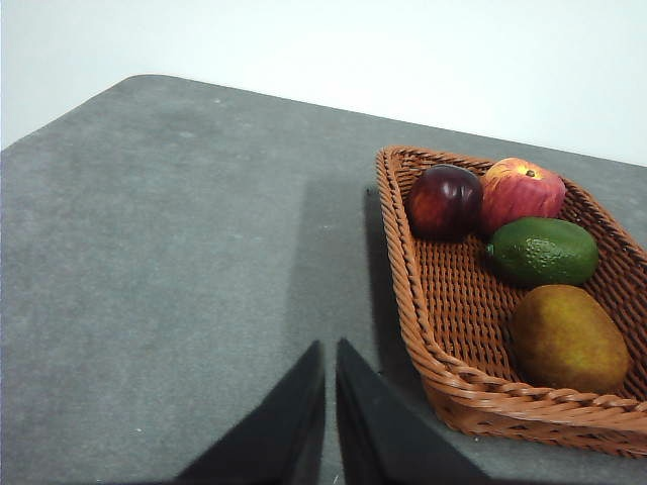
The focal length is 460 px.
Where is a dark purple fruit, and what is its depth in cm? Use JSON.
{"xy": [443, 200], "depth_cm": 36.7}
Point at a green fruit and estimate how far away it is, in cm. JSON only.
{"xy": [541, 250], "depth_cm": 33.5}
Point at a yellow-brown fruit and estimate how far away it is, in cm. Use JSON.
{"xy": [569, 336], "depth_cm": 25.2}
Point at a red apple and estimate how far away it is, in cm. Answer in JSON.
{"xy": [520, 192], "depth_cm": 37.2}
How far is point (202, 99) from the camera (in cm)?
62.9
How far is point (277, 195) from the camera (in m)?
0.436
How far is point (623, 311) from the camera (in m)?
0.320
